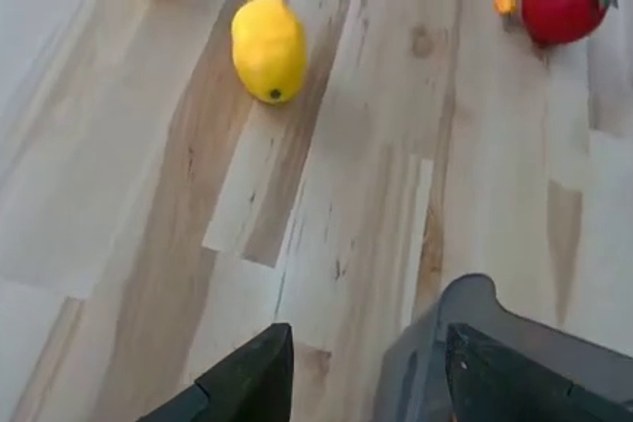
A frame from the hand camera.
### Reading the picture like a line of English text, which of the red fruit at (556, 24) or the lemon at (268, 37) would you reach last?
the red fruit

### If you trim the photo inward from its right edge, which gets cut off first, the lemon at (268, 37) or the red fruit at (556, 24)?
the red fruit

